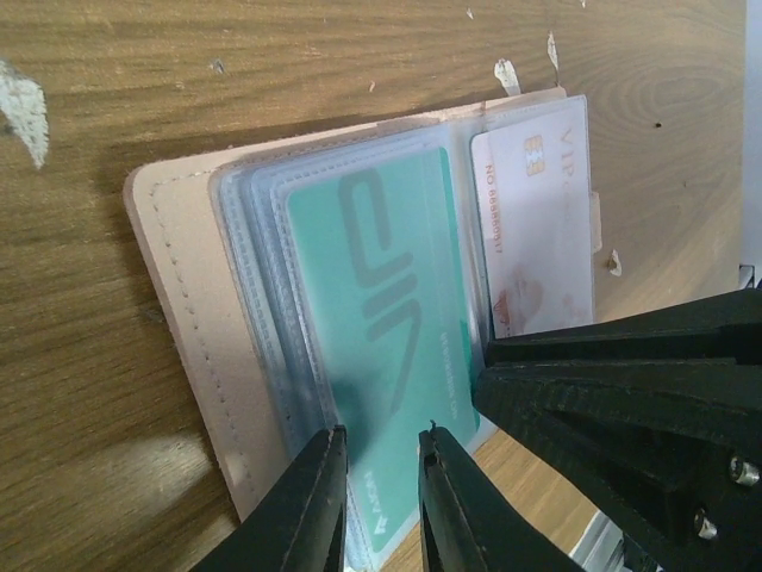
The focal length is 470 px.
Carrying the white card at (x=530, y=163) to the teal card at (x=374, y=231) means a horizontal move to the left in the frame.
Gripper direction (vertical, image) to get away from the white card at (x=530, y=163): down.
